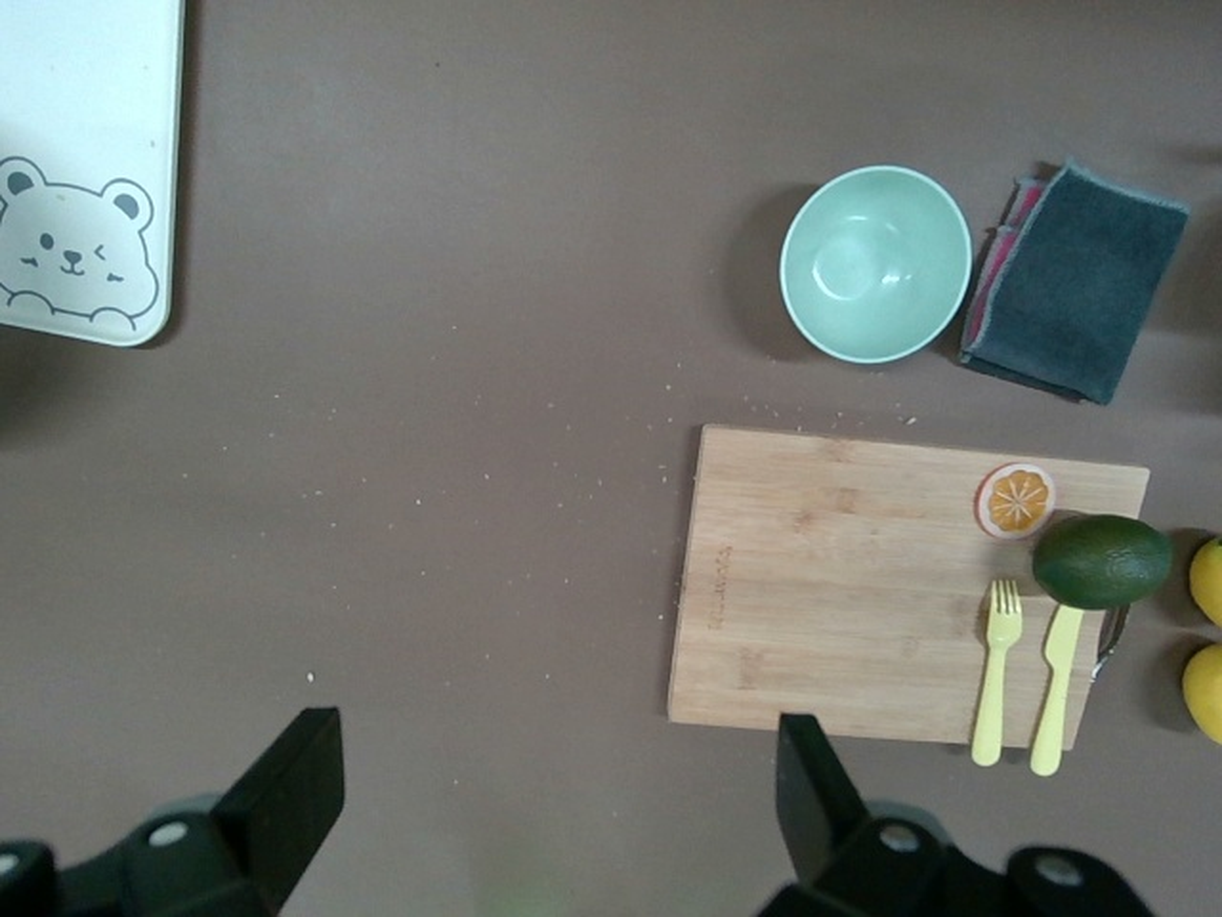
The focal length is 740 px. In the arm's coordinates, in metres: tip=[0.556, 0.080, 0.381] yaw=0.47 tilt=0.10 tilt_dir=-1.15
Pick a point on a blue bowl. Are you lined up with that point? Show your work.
Blue bowl: at (875, 256)
Where the gripper would land: (597, 431)
Error right in the image ~ 0.188 m
Error up in the image ~ 0.121 m
Image right, in the arm's axes = (cos(yaw), sin(yaw)) = (cos(0.47), sin(0.47)) = (0.892, 0.453)
Image up, in the arm's axes = (-sin(yaw), cos(yaw)) = (-0.453, 0.892)
Move = error right * image right + error up * image up = 0.188 * (0.892, 0.453) + 0.121 * (-0.453, 0.892) = (0.113, 0.193) m
Goal = tip + move = (0.556, 0.080) + (0.113, 0.193) = (0.669, 0.273) m
Distance to move = sqrt(0.113**2 + 0.193**2) = 0.224 m
Lined up (within 0.02 m)? 0.224 >= 0.02, so no
